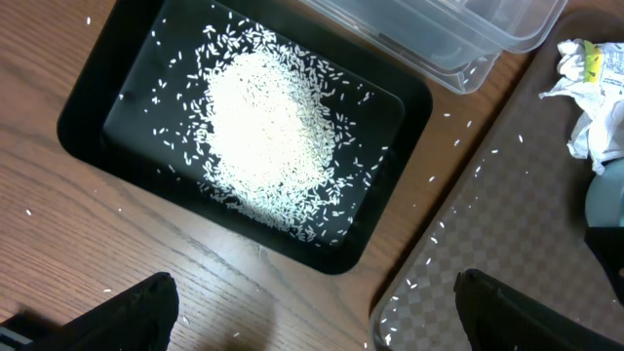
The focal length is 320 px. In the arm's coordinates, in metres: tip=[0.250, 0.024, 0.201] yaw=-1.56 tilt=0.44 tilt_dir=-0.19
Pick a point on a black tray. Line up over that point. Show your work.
Black tray: at (107, 137)
Spot straight below the gripper: (292, 206)
Offset right in the picture ~ -0.169 m
Offset up in the picture ~ 0.063 m
Picture right, in the arm's axes = (cos(yaw), sin(yaw)) = (cos(-1.56), sin(-1.56)) = (0.011, -1.000)
Picture up, in the arm's axes = (-sin(yaw), cos(yaw)) = (1.000, 0.011)
Move = offset right * picture right + offset up * picture up = -0.169 * (0.011, -1.000) + 0.063 * (1.000, 0.011) = (0.061, 0.170) m
Goal = tip + move = (0.250, 0.024) + (0.061, 0.170) = (0.311, 0.194) m
Distance to move = sqrt(0.061**2 + 0.170**2) = 0.181 m
Already lined up (within 0.02 m)? 0.181 >= 0.02, so no
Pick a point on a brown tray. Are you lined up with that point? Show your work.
Brown tray: at (505, 230)
Spot straight below the gripper: (292, 206)
Offset right in the picture ~ 0.217 m
Offset up in the picture ~ -0.024 m
Picture right, in the arm's axes = (cos(yaw), sin(yaw)) = (cos(-1.56), sin(-1.56)) = (0.011, -1.000)
Picture up, in the arm's axes = (-sin(yaw), cos(yaw)) = (1.000, 0.011)
Move = offset right * picture right + offset up * picture up = 0.217 * (0.011, -1.000) + (-0.024) * (1.000, 0.011) = (-0.022, -0.217) m
Goal = tip + move = (0.250, 0.024) + (-0.022, -0.217) = (0.228, -0.193) m
Distance to move = sqrt((-0.022)**2 + (-0.217)**2) = 0.218 m
Lined up (within 0.02 m)? 0.218 >= 0.02, so no
